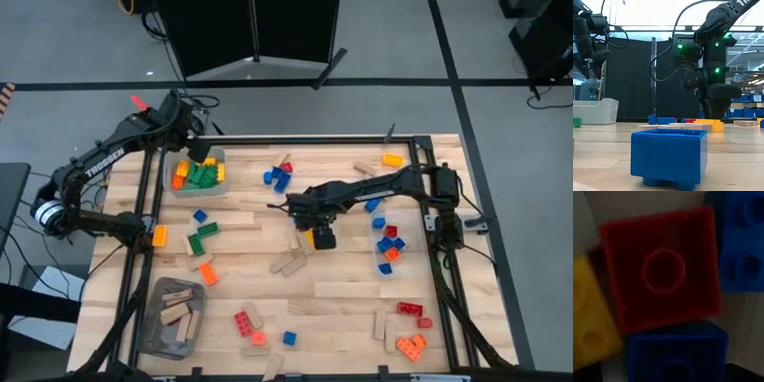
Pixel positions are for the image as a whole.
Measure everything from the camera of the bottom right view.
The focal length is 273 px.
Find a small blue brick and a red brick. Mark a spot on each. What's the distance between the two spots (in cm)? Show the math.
Small blue brick: pixel (673, 374), depth ≈ 9.0 cm
Red brick: pixel (661, 266), depth ≈ 7.9 cm
Difference in the image plane ≈ 3.4 cm
Depth difference = 9.0 - 7.9 = 1.1 cm
Total distance = sqrt(difference in the image plane^2 + depth difference^2) = sqrt(3.4^2 + 1.1^2) = 3.6 cm
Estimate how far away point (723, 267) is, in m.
0.082
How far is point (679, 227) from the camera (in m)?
0.076
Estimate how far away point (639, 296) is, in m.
0.080
